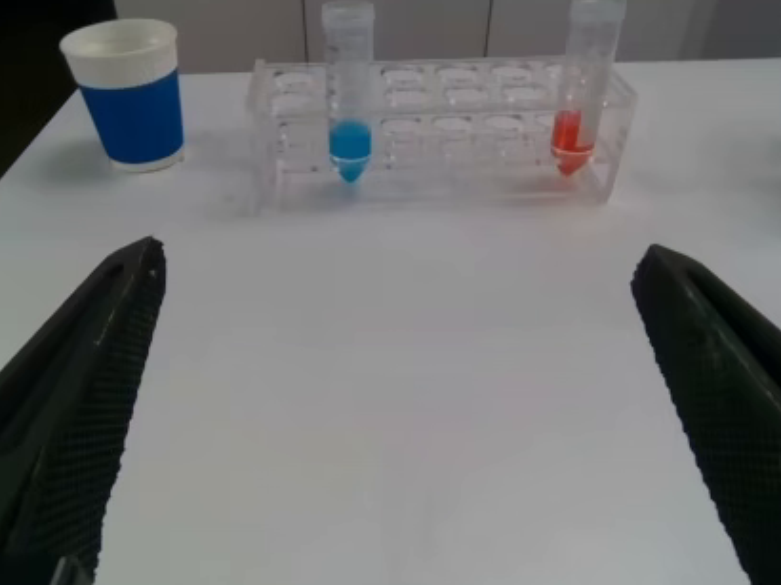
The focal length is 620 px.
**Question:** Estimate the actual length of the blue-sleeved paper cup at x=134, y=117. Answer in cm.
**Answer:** 10.7 cm

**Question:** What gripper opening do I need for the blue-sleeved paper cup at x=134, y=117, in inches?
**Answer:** 2.5 in

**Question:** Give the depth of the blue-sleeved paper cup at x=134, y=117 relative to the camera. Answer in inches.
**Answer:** 16.9 in

